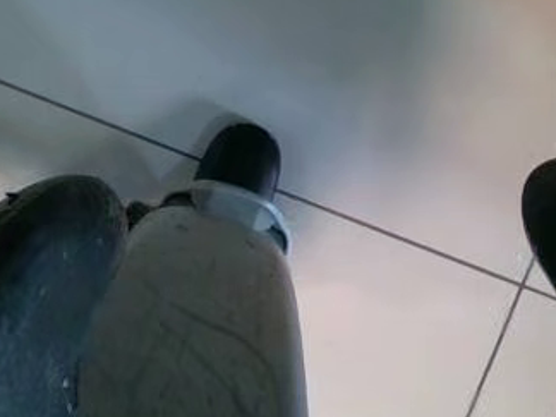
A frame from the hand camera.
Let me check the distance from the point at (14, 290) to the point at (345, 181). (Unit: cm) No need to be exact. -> 55 cm.
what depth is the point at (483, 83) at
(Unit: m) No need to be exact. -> 0.60 m.
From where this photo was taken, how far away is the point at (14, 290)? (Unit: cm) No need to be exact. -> 7 cm.
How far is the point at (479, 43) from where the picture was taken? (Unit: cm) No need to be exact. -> 60 cm.
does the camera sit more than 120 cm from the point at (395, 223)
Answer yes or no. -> No.
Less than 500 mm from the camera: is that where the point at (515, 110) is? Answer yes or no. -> No.
